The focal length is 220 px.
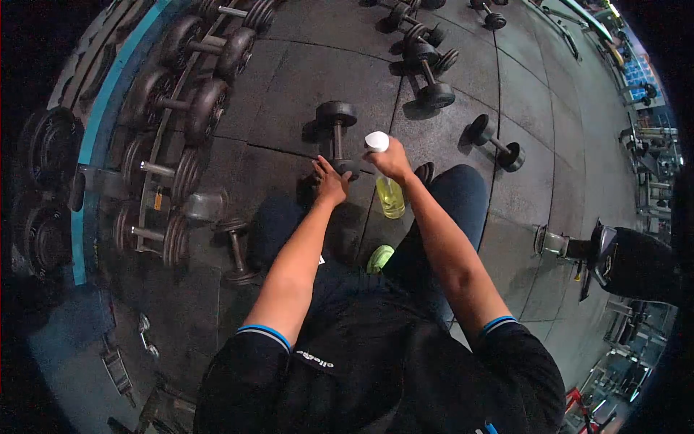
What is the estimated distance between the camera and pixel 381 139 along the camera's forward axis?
1.553 ft

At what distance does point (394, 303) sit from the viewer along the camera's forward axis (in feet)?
1.299

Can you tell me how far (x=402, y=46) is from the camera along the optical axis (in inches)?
27.91

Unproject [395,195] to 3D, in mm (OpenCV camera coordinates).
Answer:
(140, -75, 639)

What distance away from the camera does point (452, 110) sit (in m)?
0.780

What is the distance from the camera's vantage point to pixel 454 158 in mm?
785

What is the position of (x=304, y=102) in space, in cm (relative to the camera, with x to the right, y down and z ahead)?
(-15.9, -44.0, 73.5)

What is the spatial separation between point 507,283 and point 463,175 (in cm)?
75.8

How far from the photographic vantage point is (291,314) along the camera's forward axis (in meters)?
0.293

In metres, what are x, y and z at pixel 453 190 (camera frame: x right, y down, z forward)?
(0.258, -0.075, 0.495)

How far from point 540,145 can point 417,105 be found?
770mm

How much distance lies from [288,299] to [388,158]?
348 millimetres

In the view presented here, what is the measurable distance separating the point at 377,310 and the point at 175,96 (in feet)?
2.803

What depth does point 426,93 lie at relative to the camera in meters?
0.755

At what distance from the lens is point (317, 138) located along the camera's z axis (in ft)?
2.462

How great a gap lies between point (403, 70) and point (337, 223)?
679 mm

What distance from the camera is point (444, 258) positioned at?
0.382 metres
